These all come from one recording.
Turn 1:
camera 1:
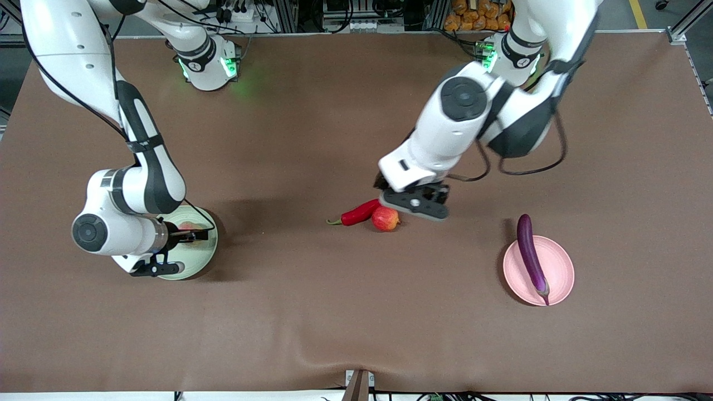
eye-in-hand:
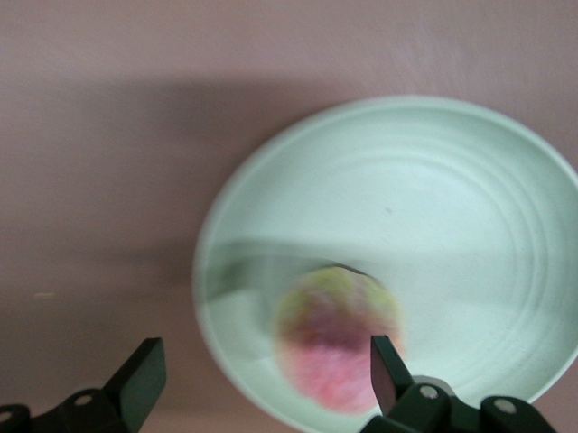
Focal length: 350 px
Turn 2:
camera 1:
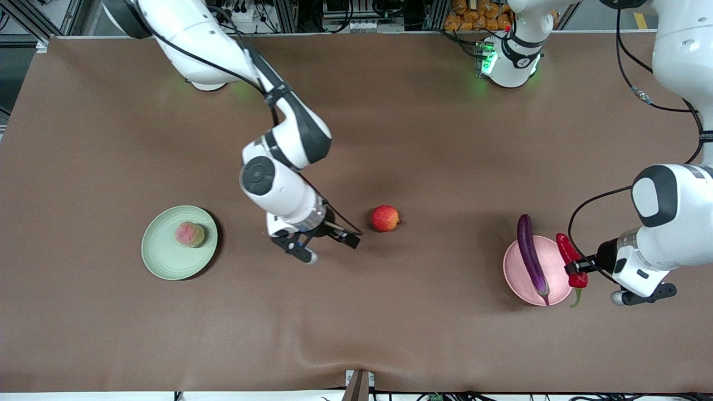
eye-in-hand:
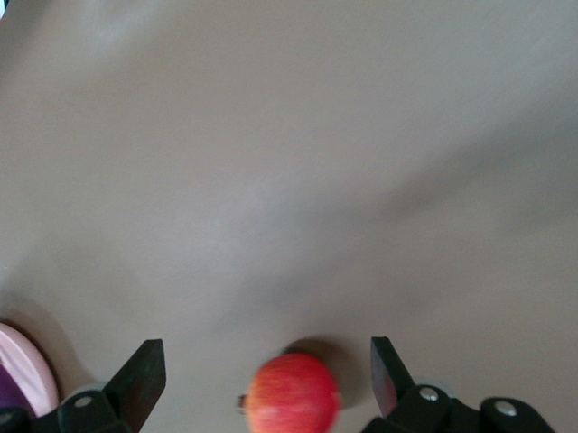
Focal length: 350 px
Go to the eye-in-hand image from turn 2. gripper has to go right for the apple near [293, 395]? Yep.
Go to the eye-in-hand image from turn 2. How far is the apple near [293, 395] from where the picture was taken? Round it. From where the picture was taken, the apple near [293, 395] is about 26 cm away.
